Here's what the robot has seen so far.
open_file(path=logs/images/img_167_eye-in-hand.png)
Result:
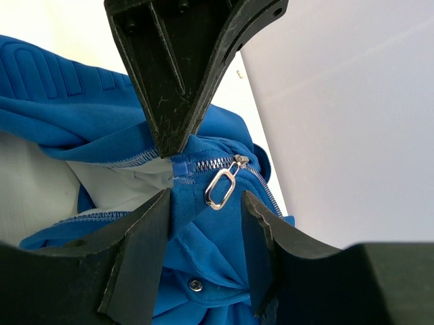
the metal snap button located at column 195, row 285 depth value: 25.2 centimetres
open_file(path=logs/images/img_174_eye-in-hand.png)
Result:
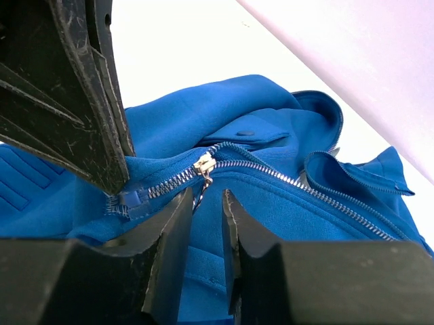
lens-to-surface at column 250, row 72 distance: 52.4 centimetres
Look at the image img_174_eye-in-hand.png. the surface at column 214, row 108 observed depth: 25.3 centimetres
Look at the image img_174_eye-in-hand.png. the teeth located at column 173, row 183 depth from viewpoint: 14.6 centimetres
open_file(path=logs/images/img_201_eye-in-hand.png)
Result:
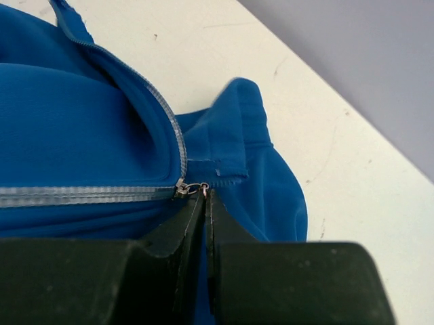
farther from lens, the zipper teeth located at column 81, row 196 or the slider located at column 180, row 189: The slider
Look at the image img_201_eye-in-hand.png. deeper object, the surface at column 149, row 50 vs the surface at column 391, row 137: The surface at column 391, row 137
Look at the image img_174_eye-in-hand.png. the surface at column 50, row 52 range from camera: 11.1 centimetres
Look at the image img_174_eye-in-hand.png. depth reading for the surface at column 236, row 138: 23.2 centimetres
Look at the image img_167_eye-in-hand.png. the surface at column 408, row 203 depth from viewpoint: 56.5 centimetres
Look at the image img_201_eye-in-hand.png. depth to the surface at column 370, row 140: 42.3 centimetres
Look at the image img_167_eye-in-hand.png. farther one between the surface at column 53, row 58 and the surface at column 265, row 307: The surface at column 53, row 58
